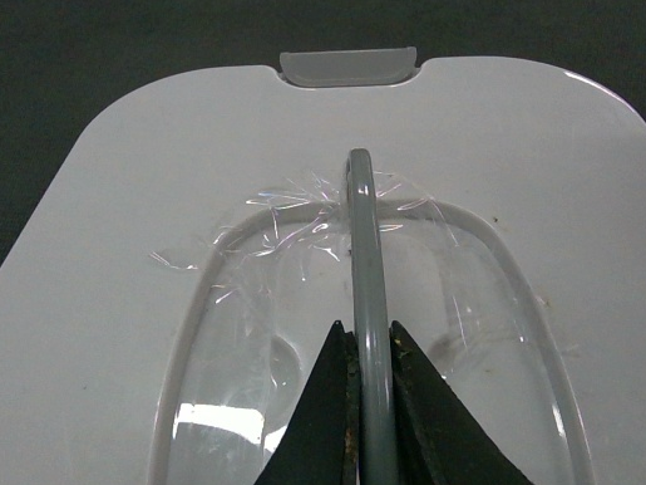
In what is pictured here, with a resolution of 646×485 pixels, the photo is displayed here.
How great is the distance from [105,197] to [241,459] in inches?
4.35

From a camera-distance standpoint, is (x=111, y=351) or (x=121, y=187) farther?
(x=121, y=187)

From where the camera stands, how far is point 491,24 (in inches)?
13.65

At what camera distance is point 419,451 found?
2.68 inches

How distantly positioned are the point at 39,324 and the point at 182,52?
10.03 inches

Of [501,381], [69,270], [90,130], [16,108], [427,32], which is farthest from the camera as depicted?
[427,32]

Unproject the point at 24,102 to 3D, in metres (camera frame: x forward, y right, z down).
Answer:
(0.307, -0.184, -0.087)

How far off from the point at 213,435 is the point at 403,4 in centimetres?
36.1

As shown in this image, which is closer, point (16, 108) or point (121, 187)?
point (121, 187)

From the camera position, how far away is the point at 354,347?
0.286 ft

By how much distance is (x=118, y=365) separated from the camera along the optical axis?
137 millimetres

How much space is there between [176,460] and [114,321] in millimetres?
46

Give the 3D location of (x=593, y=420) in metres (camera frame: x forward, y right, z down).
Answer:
(0.119, 0.063, 0.042)

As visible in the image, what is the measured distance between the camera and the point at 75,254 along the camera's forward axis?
0.543ft

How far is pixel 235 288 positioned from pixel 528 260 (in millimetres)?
88

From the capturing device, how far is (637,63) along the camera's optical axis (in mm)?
291

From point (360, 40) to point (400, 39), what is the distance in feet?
0.09

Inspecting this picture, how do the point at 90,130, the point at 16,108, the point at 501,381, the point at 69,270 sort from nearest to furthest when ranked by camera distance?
1. the point at 501,381
2. the point at 69,270
3. the point at 90,130
4. the point at 16,108

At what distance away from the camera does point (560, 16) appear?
348mm

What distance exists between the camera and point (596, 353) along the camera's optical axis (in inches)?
5.10

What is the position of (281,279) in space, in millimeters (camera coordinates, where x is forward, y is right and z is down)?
(150, -12, 11)

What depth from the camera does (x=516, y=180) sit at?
0.17m

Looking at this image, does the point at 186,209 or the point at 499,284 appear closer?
the point at 499,284
